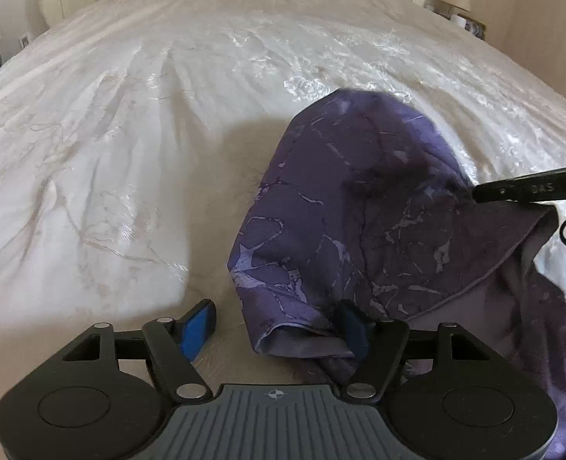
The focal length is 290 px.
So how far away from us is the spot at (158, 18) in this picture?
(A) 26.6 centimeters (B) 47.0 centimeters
B
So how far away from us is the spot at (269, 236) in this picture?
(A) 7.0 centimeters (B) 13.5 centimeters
B
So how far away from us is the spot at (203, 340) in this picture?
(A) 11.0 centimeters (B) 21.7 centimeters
A
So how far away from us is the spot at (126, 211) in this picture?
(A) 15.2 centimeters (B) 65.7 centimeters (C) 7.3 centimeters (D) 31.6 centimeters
A
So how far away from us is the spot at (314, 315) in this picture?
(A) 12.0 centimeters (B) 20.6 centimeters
A
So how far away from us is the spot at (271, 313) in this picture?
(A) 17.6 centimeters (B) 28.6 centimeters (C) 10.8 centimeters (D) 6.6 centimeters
C
